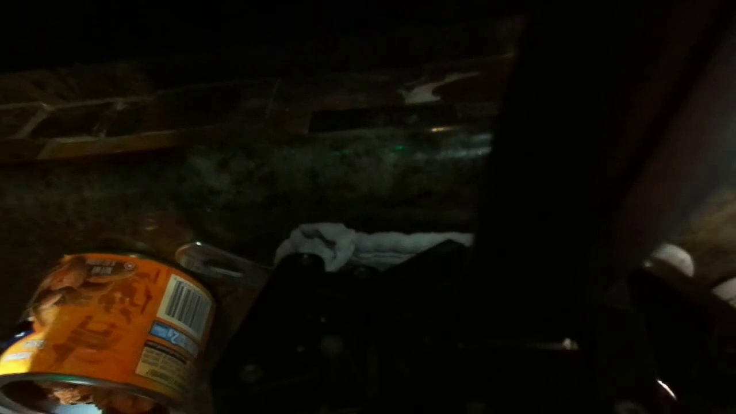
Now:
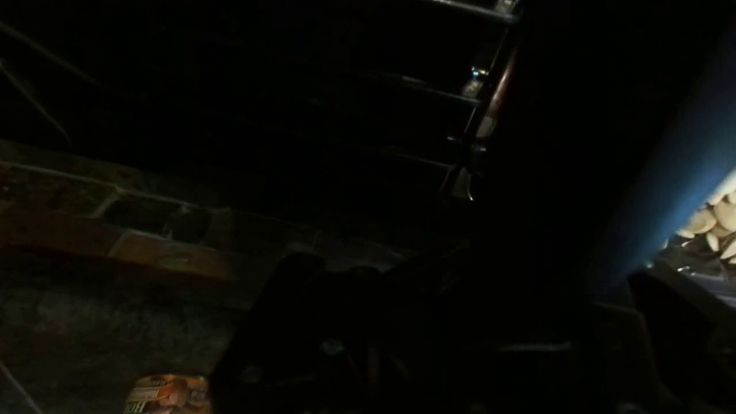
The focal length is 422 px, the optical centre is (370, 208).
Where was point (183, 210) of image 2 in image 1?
[118, 107]
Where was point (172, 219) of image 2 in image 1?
[104, 117]
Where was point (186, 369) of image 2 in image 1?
[79, 242]
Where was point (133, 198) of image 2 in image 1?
[61, 110]
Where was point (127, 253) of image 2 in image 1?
[52, 162]
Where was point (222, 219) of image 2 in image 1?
[161, 102]
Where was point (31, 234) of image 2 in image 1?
out of view
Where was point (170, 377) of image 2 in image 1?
[66, 259]
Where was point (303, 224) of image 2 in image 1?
[258, 79]
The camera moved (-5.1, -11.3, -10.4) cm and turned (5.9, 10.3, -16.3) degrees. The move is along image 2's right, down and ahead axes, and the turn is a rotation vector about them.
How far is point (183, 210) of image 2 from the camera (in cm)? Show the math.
In image 1: (118, 107)
Lens distortion: small
Without the rotation = (118, 107) rotated by (-5.9, -10.3, 16.3) degrees = (51, 58)
Parallax in y = 58 − 210 = -152 px
Pixels from centre = 58 − 208 = -150 px
Depth = (focal length × move down − pixels from centre × move ahead) ÷ parallax = (422 × (-11.3) − (-150) × (-10.4)) ÷ (-152) = (-4768.6 − 1560) ÷ (-152) = -6328.6 ÷ (-152) = 41.6 cm
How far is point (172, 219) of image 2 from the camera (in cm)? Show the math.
In image 1: (104, 117)
Lens distortion: small
Without the rotation = (104, 117) rotated by (-5.9, -10.3, 16.3) degrees = (30, 62)
Parallax in y = 62 − 219 = -157 px
Pixels from centre = 62 − 208 = -146 px
Depth = (focal length × move down − pixels from centre × move ahead) ÷ parallax = (422 × (-11.3) − (-146) × (-10.4)) ÷ (-157) = (-4768.6 − 1518.4) ÷ (-157) = -6287 ÷ (-157) = 40.0 cm
